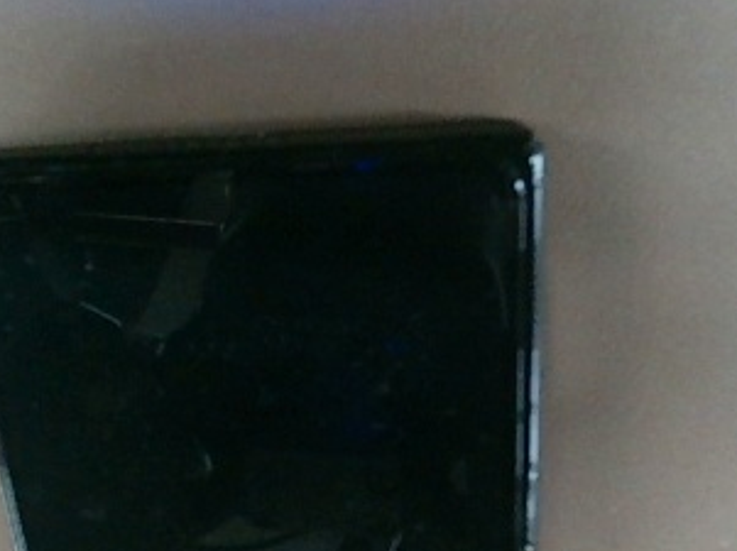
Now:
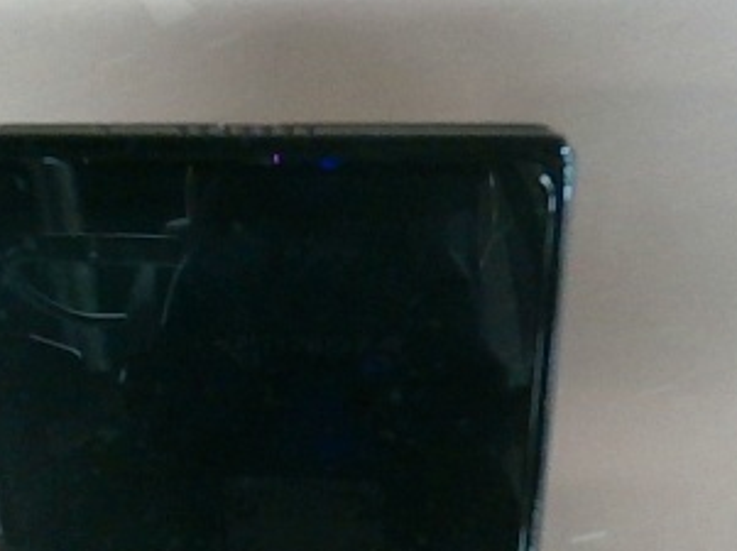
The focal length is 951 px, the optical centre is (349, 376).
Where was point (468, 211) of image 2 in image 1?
moved
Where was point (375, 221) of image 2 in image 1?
moved
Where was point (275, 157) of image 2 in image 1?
moved
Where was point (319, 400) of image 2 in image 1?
moved
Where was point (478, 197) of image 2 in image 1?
moved
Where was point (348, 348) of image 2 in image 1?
moved
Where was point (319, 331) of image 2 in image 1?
moved
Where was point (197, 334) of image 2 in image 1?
moved
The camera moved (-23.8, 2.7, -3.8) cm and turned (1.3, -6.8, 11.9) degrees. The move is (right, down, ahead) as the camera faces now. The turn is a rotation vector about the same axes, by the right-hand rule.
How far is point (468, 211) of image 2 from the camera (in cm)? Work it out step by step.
Same point in image 1: it moved, so can't triangulate
Depth by eye ≈ 10.7 cm
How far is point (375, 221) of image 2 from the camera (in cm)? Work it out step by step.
Same point in image 1: it moved, so can't triangulate
Depth by eye ≈ 10.7 cm
